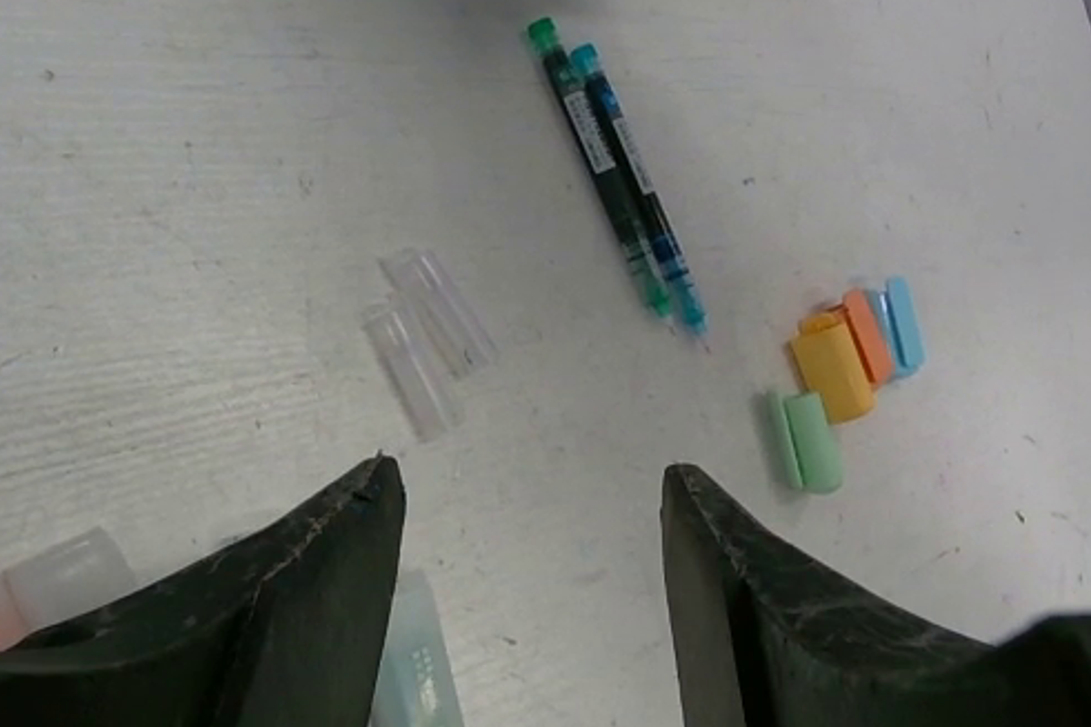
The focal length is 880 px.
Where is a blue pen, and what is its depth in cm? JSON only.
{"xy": [612, 121], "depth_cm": 32.2}
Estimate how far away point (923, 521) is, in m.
0.402
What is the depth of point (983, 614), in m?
0.416
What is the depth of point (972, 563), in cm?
41.8
